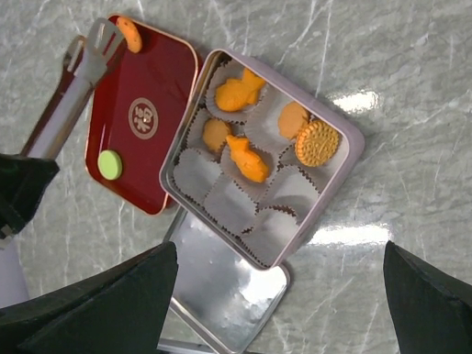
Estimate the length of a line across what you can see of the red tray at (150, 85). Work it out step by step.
Actual size ≈ 24.3 cm
Edge pixels: (121, 196), (158, 30)
Size in the image = √((158 − 121)² + (196 − 30)²) = 170 px
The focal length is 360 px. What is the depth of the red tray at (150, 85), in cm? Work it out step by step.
Depth = focal length × actual size / size in the image = 360 × 24.3 / 170 = 51.5 cm
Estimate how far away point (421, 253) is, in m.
0.38
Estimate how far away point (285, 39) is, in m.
0.39
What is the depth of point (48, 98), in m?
0.58
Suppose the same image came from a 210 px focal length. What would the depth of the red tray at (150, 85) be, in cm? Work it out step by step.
Depth = focal length × actual size / size in the image = 210 × 24.3 / 170 = 30.0 cm
